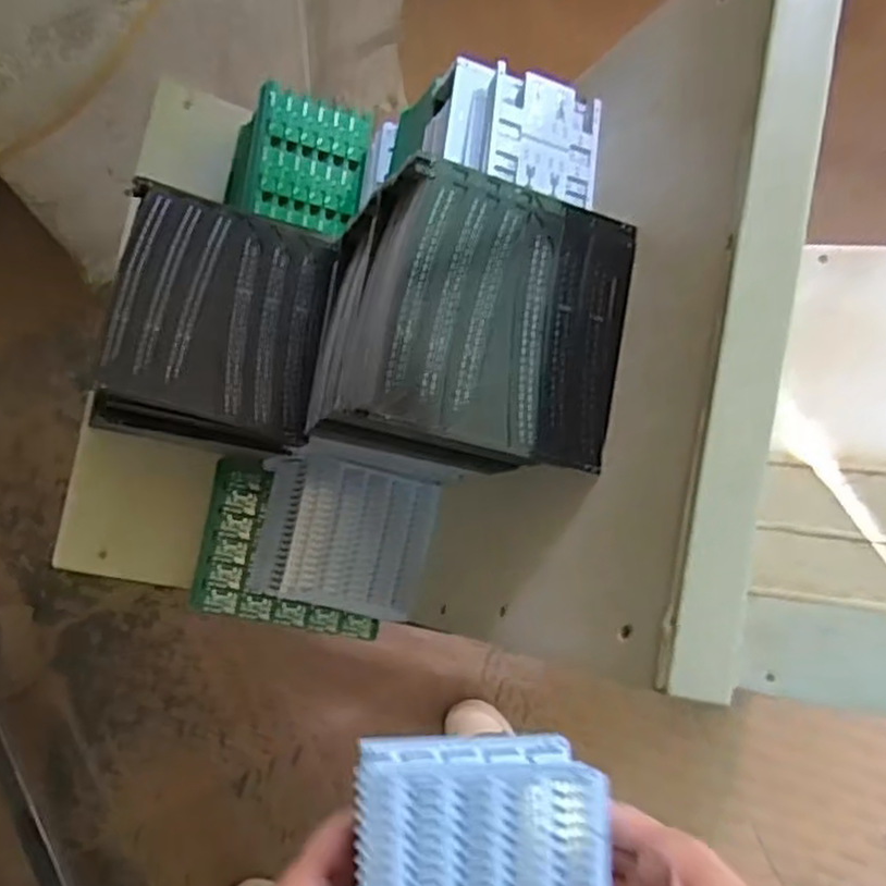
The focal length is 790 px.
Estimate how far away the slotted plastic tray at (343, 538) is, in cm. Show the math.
Opposite edges: (263, 519), (427, 554)
Actual size: about 14.1 cm
Size in the image = sqrt((427 - 263)^2 + (554 - 519)^2) = 168 px
Depth = focal length * actual size / size in the image = 790 * 14.1 / 168 = 66.3 cm
